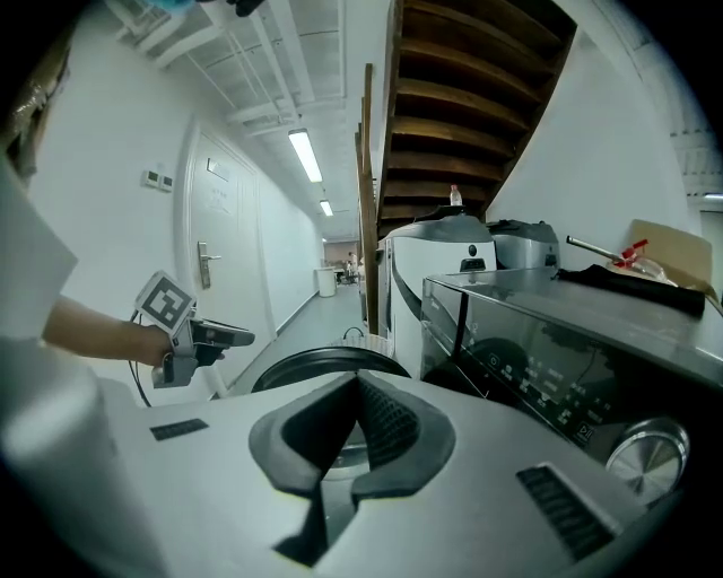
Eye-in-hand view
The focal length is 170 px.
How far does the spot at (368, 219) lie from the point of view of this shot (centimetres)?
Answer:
167.0 centimetres
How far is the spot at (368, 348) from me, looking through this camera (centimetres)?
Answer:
111.6 centimetres
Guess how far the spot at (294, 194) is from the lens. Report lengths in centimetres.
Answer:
299.6 centimetres
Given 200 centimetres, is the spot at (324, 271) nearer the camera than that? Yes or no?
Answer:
no
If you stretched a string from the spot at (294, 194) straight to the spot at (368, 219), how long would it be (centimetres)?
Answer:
220.0 centimetres
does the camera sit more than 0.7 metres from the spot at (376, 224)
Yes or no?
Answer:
yes
